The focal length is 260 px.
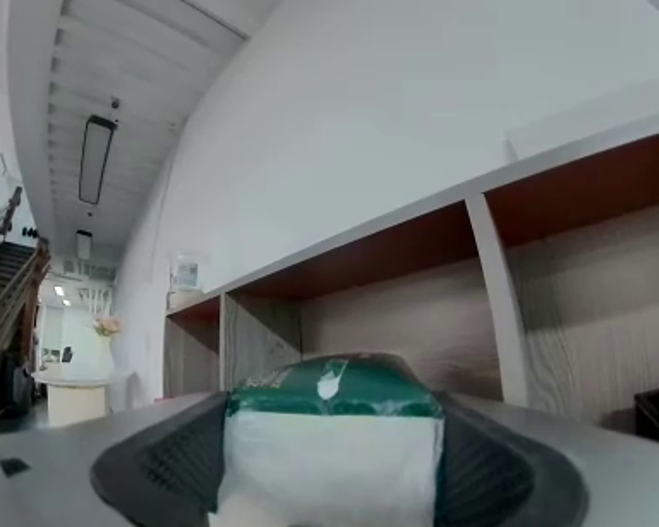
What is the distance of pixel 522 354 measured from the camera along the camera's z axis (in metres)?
0.106

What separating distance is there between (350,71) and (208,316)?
598 mm

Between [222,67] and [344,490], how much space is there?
204.0 cm

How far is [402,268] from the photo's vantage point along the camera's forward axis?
27.3 centimetres

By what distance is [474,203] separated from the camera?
0.137 meters

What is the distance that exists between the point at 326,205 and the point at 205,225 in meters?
0.575

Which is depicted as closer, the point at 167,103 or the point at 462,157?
the point at 462,157

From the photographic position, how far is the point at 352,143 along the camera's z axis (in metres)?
0.414

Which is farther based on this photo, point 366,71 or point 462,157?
point 366,71

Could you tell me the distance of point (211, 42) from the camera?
1233 mm

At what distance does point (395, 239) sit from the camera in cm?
20.2

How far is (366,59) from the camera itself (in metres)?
0.438

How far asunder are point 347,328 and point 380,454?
0.277 m

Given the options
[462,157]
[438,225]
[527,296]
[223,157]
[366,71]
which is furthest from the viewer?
[223,157]

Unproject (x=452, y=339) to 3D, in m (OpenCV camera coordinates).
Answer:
(0.127, 0.078, 0.249)

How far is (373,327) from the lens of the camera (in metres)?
0.317

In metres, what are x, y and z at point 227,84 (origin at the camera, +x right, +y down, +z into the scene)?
(-0.521, -0.922, 1.139)

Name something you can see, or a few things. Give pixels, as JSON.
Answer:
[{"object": "pack", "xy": [332, 399]}]
